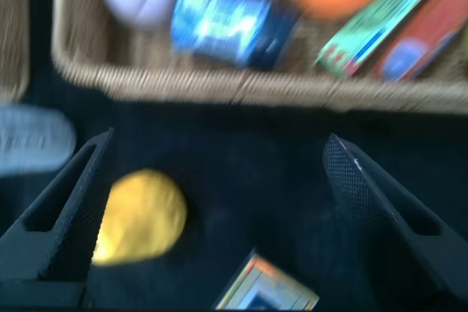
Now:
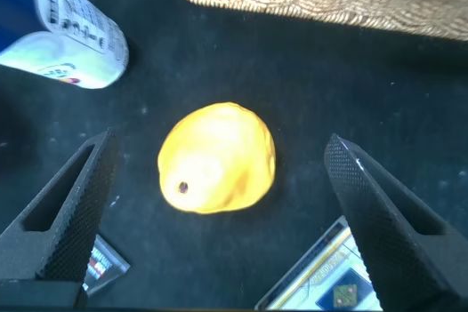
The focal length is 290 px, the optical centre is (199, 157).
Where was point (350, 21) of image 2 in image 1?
[232, 102]
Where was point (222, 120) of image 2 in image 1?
[131, 190]
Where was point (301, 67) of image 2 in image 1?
[202, 137]
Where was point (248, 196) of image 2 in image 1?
[153, 245]
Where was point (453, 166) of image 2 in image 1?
[329, 204]
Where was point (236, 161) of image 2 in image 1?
[136, 222]
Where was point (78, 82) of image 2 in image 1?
[37, 166]
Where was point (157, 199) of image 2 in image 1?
hidden
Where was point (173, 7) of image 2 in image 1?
[105, 102]
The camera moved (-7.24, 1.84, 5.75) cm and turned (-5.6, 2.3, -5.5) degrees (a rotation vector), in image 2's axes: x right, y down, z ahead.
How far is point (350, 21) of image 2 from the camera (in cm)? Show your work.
Match in image 1: (232, 102)
Lens distortion: small
With the camera's turn undone = (232, 102) rotated by (5.6, -2.3, 5.5) degrees = (227, 75)
Parallax in x = 227 - 350 = -123 px
Pixels from centre = 227 - 199 = 28 px
Depth = (focal length * move right - pixels from centre * move ahead) / parallax = (290 * (-7.24) - 28 * 5.75) / (-123) = (-2099.6 - 161) / (-123) = -2260.6 / (-123) = 18.4 cm
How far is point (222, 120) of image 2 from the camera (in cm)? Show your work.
Match in image 1: (131, 190)
Lens distortion: small
With the camera's turn undone = (131, 190) rotated by (5.6, -2.3, 5.5) degrees = (117, 154)
Parallax in x = 117 - 222 = -105 px
Pixels from centre = 117 - 199 = -82 px
Depth = (focal length * move right - pixels from centre * move ahead) / parallax = (290 * (-7.24) - (-82) * 5.75) / (-105) = (-2099.6 - (-471.5)) / (-105) = -1628.1 / (-105) = 15.5 cm
